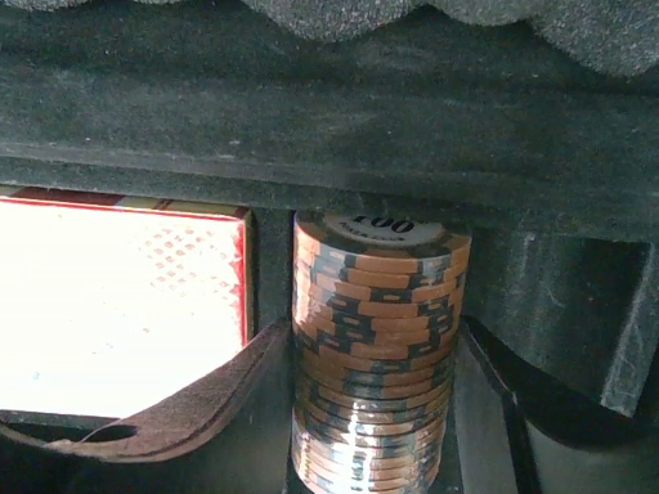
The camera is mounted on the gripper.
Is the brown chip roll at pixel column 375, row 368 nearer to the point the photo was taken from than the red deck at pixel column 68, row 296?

yep

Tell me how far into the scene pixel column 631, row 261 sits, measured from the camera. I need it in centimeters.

Estimated at 13.1 centimeters.

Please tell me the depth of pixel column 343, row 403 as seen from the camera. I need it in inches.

Around 5.0 inches.

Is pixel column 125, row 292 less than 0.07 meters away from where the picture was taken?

nope

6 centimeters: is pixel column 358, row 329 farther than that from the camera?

yep

